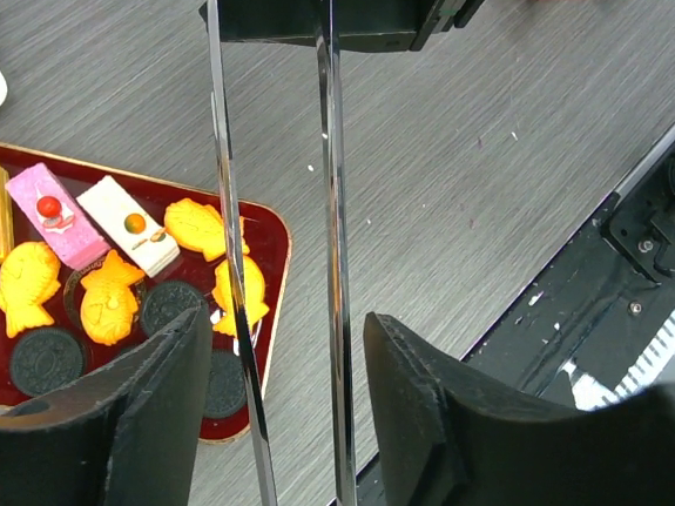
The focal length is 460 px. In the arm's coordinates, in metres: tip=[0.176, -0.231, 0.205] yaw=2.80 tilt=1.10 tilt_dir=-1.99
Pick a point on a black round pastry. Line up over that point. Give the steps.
Black round pastry: pixel (47, 361)
Going straight down, the gripper lands at: (253, 346)
Error right in the image: about -0.132 m
Error up in the image: about -0.010 m
Image right, in the arm's axes = (cos(yaw), sin(yaw)) = (cos(2.80), sin(2.80)) = (-0.942, 0.335)
Image up, in the arm's axes = (-sin(yaw), cos(yaw)) = (-0.335, -0.942)
Move = error right * image right + error up * image up = -0.132 * (-0.942, 0.335) + (-0.010) * (-0.335, -0.942) = (0.128, -0.035) m
Goal = tip + move = (0.176, -0.231) + (0.128, -0.035) = (0.304, -0.266) m
Length of the move = sqrt(0.128^2 + (-0.035)^2) = 0.133 m
Already lined up (within 0.02 m)? 0.133 >= 0.02, so no
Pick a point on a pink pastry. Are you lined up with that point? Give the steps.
Pink pastry: pixel (49, 208)
Going straight down, the gripper lands at: (253, 346)
Error right in the image: about -0.128 m
Error up in the image: about 0.081 m
Image right, in the arm's axes = (cos(yaw), sin(yaw)) = (cos(2.80), sin(2.80)) = (-0.942, 0.335)
Image up, in the arm's axes = (-sin(yaw), cos(yaw)) = (-0.335, -0.942)
Move = error right * image right + error up * image up = -0.128 * (-0.942, 0.335) + 0.081 * (-0.335, -0.942) = (0.093, -0.119) m
Goal = tip + move = (0.176, -0.231) + (0.093, -0.119) = (0.269, -0.350) m
Length of the move = sqrt(0.093^2 + (-0.119)^2) = 0.151 m
Lined up (within 0.02 m)? 0.151 >= 0.02, so no
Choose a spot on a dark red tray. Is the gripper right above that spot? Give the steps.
Dark red tray: pixel (267, 234)
Going straight down, the gripper lands at: (253, 346)
Error right in the image: about 0.008 m
Error up in the image: about 0.082 m
Image right, in the arm's axes = (cos(yaw), sin(yaw)) = (cos(2.80), sin(2.80)) = (-0.942, 0.335)
Image up, in the arm's axes = (-sin(yaw), cos(yaw)) = (-0.335, -0.942)
Move = error right * image right + error up * image up = 0.008 * (-0.942, 0.335) + 0.082 * (-0.335, -0.942) = (-0.035, -0.075) m
Goal = tip + move = (0.176, -0.231) + (-0.035, -0.075) = (0.141, -0.306) m
Length of the move = sqrt((-0.035)^2 + (-0.075)^2) = 0.083 m
Lined up (within 0.02 m)? 0.083 >= 0.02, so no
